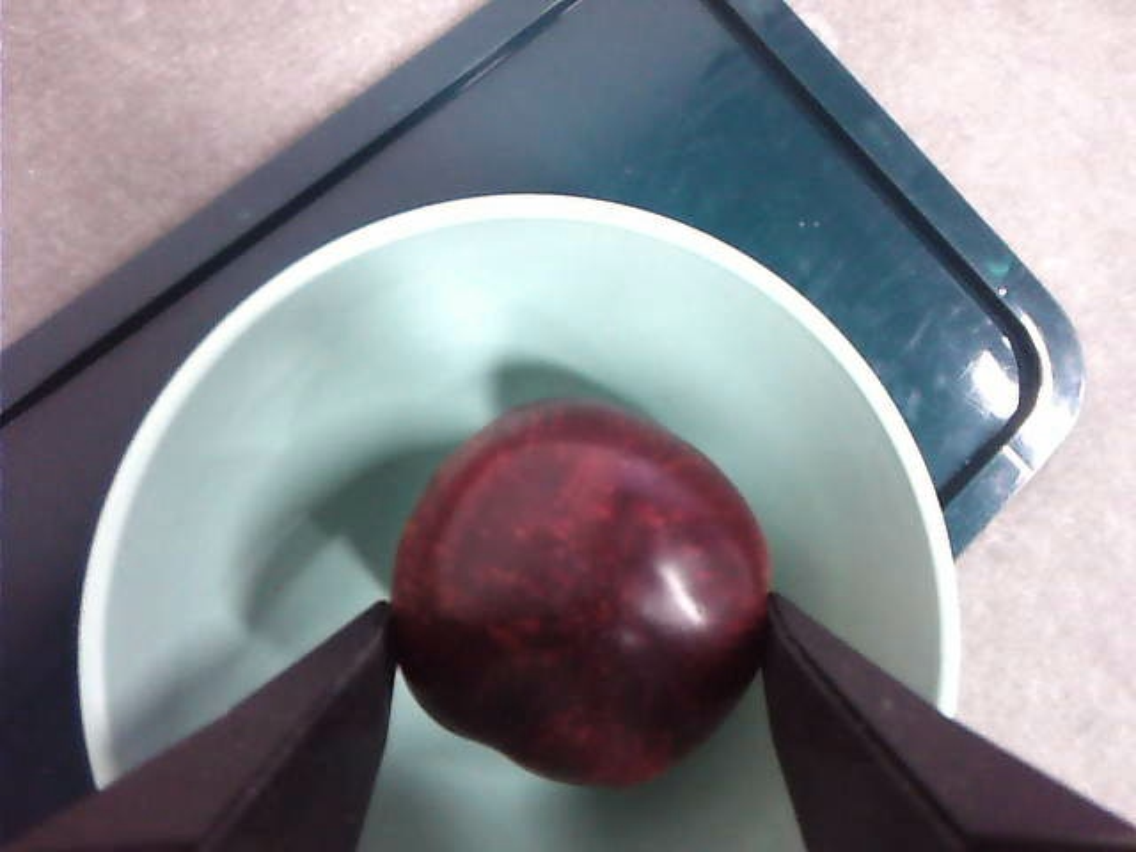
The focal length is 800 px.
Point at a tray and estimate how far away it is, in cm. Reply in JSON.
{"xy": [799, 160], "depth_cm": 19.8}
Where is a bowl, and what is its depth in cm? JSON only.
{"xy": [268, 446], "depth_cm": 13.5}
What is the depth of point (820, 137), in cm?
20.0
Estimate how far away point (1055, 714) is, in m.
0.185
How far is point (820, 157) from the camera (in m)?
0.199
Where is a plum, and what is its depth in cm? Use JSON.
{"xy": [584, 591], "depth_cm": 10.4}
